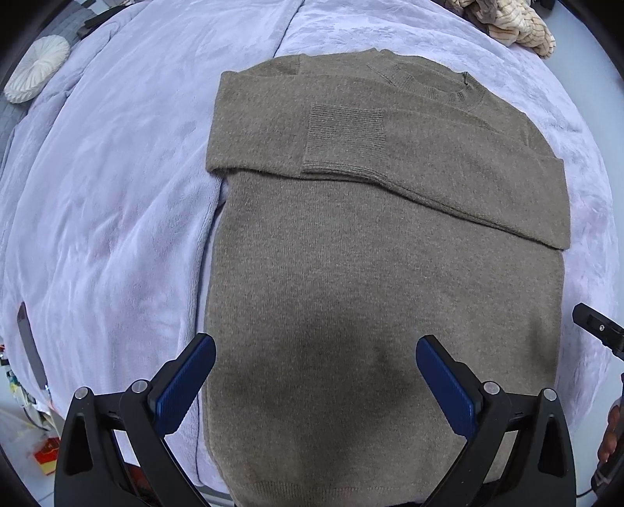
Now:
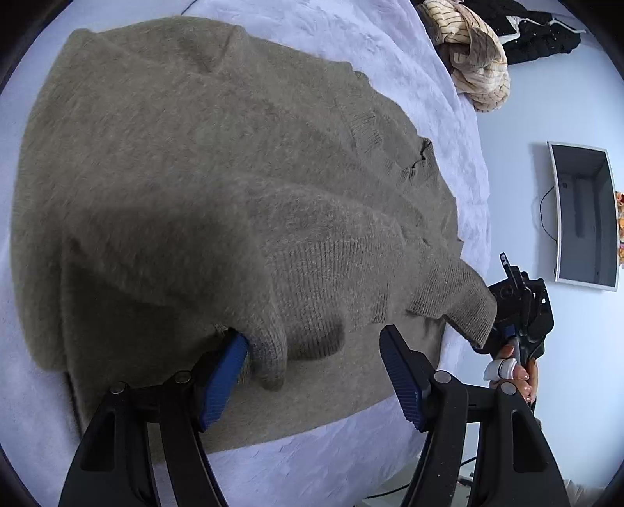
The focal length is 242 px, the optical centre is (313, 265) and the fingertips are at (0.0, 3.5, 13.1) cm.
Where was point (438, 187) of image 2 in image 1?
[498, 104]
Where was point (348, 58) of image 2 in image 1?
[373, 46]
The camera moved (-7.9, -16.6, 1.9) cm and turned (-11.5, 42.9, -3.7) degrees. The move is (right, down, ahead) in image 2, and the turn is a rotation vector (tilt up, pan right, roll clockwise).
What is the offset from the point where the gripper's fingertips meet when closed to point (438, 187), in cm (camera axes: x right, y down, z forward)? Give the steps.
In image 1: (498, 104)
Lens distortion: too large to triangulate
Depth ~ 26.7 cm
Right of the camera ~ 16.0 cm
Down from the camera ~ -9.9 cm
Offset = (right, down, depth) - fingertips = (16.0, -9.9, 26.7) - (0.0, 3.5, 13.1) = (16.0, -13.4, 13.6) cm
Between the fingers? no
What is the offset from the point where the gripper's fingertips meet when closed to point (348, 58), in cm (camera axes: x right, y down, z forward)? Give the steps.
In image 1: (373, 46)
Lens distortion: too large to triangulate
Depth ~ 14.8 cm
Right of the camera ~ 3.0 cm
Down from the camera ~ -17.5 cm
Offset = (right, down, depth) - fingertips = (3.0, -17.5, 14.8) - (0.0, 3.5, 13.1) = (3.0, -21.0, 1.7) cm
Between the fingers? no
